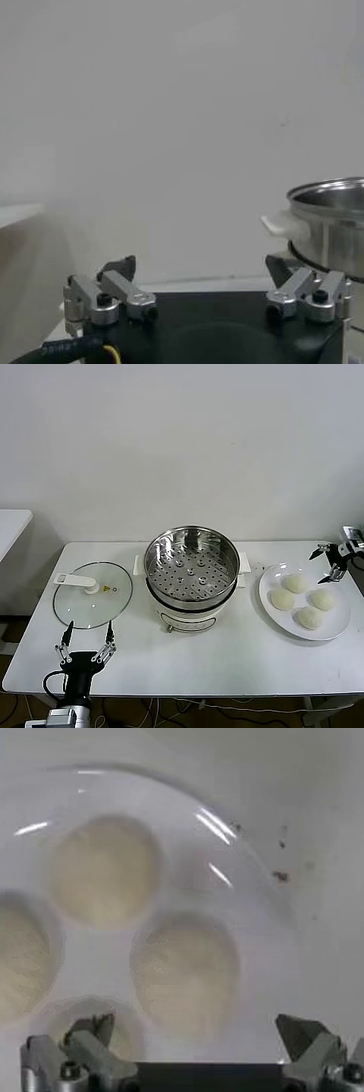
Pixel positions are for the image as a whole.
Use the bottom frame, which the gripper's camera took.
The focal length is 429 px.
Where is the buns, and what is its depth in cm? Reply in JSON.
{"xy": [104, 872], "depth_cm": 33.3}
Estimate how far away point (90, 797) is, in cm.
32.9
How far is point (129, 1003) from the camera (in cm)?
32.5
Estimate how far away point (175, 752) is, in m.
0.369
